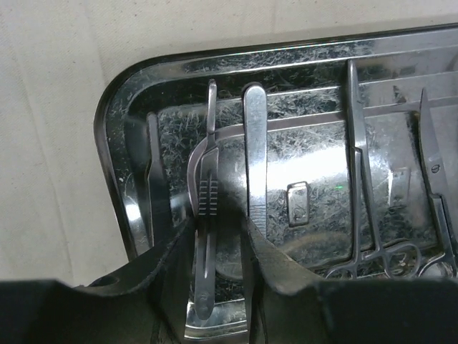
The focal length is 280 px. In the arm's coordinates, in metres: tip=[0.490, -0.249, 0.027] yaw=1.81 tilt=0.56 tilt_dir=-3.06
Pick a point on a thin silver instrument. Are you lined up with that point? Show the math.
Thin silver instrument: at (204, 287)
Going straight down, the gripper lands at: (218, 220)
Offset right in the picture ~ -0.008 m
Offset up in the picture ~ -0.040 m
Picture right, in the arm's axes = (cos(yaw), sin(yaw)) = (cos(1.81), sin(1.81)) = (-0.237, 0.972)
Picture up, in the arm's axes = (-sin(yaw), cos(yaw)) = (-0.972, -0.237)
Move = offset right * picture right + offset up * picture up = -0.008 * (-0.237, 0.972) + (-0.040) * (-0.972, -0.237) = (0.041, 0.002) m
Goal = tip + move = (0.490, -0.249) + (0.041, 0.002) = (0.531, -0.247) m
Length of the move = sqrt(0.041**2 + 0.002**2) = 0.041 m
Lined up (within 0.02 m)? 0.041 >= 0.02, so no
